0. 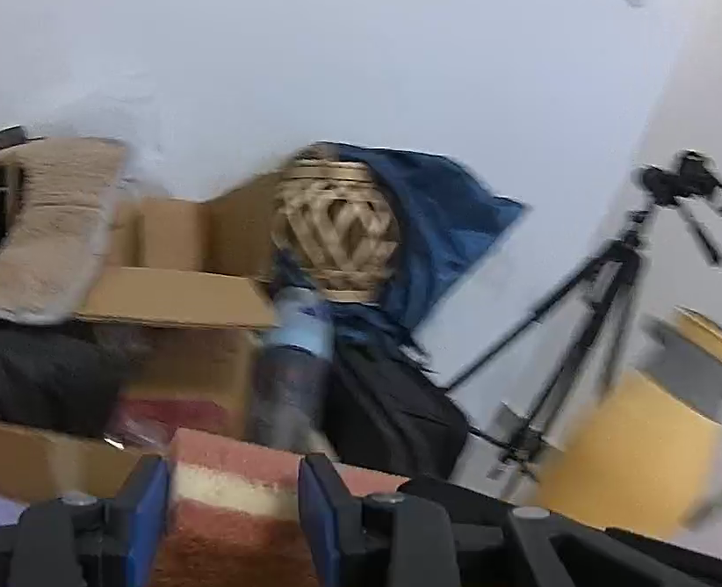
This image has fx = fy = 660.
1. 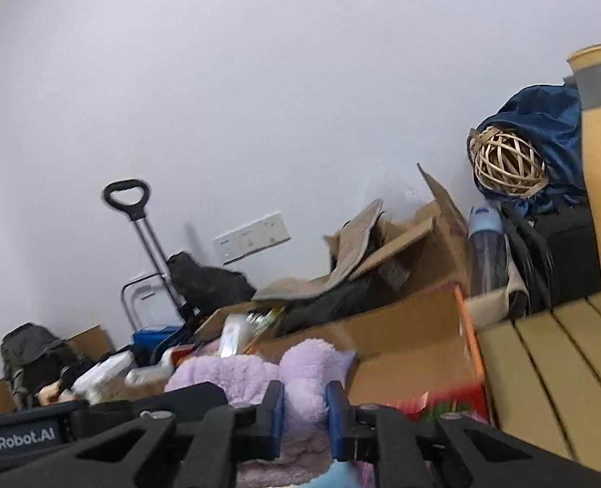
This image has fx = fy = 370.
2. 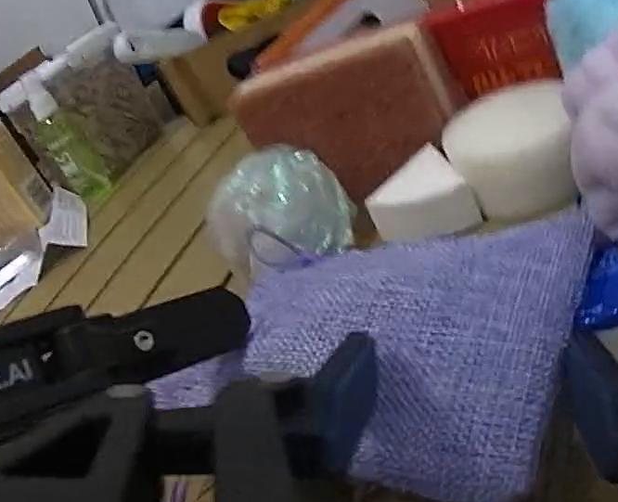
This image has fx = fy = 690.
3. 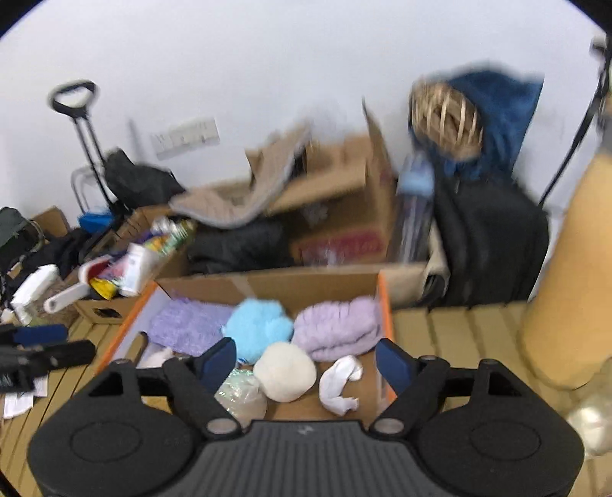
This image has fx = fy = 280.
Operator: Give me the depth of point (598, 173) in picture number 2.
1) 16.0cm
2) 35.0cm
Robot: 1)
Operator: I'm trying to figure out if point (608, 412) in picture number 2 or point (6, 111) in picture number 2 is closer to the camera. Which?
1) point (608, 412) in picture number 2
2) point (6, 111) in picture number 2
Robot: 1)
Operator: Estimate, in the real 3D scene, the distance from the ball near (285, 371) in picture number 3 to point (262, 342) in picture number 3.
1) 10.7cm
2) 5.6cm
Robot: 2)
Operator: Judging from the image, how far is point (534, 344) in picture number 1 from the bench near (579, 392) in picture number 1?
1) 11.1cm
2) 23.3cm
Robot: 1)
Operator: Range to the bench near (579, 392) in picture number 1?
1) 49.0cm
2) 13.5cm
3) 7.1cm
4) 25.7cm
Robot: 4)
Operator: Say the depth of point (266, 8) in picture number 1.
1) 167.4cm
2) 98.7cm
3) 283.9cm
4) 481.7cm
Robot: 2)
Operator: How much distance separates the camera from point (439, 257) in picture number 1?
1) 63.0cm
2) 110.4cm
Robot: 1)
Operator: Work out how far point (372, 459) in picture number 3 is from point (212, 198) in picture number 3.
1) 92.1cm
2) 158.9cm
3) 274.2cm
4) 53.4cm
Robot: 4)
